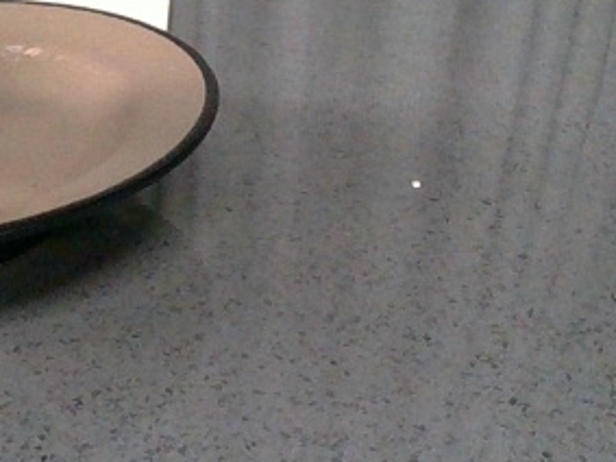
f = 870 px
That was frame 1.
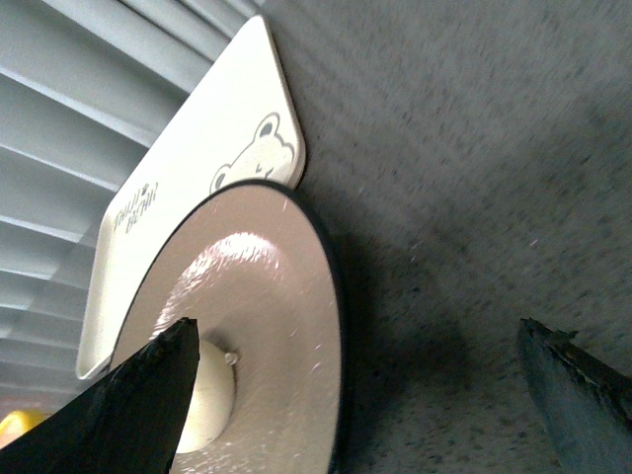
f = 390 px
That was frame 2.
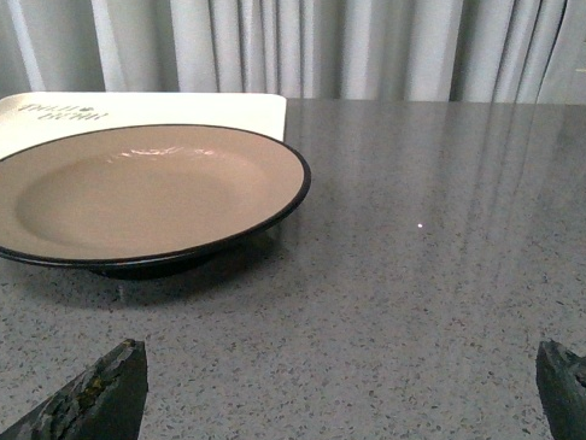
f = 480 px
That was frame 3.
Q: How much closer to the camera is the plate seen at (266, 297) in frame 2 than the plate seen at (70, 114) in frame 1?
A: 136 mm
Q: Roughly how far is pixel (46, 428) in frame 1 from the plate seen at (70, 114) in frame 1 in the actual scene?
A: About 162 mm
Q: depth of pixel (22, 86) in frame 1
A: About 366 mm
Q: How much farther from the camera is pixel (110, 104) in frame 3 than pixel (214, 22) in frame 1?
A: 114 mm
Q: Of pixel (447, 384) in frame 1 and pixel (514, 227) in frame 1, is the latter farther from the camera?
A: Yes
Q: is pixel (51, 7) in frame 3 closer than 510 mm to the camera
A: No
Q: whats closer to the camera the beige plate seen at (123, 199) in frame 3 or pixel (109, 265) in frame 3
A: Pixel (109, 265) in frame 3
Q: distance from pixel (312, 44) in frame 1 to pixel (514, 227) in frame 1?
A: About 220 mm
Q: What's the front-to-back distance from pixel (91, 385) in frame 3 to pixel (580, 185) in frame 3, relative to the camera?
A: About 367 mm
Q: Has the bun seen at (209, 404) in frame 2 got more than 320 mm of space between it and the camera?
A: No
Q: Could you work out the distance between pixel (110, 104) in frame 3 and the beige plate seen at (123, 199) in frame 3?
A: About 360 mm
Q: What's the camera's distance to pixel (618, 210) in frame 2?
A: About 130 mm
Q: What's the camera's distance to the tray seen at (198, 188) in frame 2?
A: About 382 mm
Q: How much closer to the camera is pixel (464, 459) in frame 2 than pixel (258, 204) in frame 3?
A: 185 mm
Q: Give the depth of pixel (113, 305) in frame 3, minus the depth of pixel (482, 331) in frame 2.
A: 123 mm
